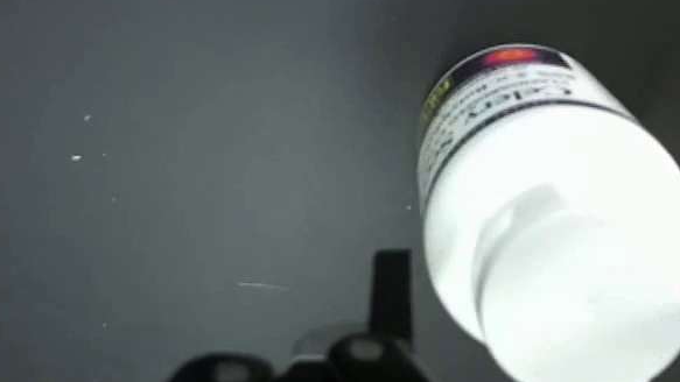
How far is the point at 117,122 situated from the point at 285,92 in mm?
50

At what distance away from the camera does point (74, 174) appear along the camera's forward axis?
25.9 centimetres

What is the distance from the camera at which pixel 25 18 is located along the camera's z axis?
245mm

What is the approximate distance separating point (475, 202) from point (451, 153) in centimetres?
1.6

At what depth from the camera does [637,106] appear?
0.237 metres

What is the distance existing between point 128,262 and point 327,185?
0.219 feet

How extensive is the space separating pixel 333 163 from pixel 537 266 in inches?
4.25

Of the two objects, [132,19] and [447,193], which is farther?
[132,19]

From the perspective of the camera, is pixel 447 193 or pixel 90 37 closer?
pixel 447 193

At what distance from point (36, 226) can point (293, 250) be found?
0.255ft

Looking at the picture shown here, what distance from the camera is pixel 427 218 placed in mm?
179

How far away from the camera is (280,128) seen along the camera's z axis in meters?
0.249

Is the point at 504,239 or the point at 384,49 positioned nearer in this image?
the point at 504,239

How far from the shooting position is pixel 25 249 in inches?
10.59

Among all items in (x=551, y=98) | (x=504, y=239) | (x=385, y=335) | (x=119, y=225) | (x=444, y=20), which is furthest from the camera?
(x=119, y=225)

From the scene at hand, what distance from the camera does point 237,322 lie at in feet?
0.888

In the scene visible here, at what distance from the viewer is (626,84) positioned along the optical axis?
0.235m

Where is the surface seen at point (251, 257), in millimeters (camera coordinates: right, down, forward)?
(-27, 20, 263)

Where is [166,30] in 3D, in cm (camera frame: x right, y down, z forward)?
(-4.8, -4.4, 24.2)

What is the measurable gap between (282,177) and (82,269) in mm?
70

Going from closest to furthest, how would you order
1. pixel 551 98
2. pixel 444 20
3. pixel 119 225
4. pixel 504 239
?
1. pixel 504 239
2. pixel 551 98
3. pixel 444 20
4. pixel 119 225

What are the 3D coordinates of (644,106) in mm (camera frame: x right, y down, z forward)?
(86, -24, 237)

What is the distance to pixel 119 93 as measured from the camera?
25.0cm
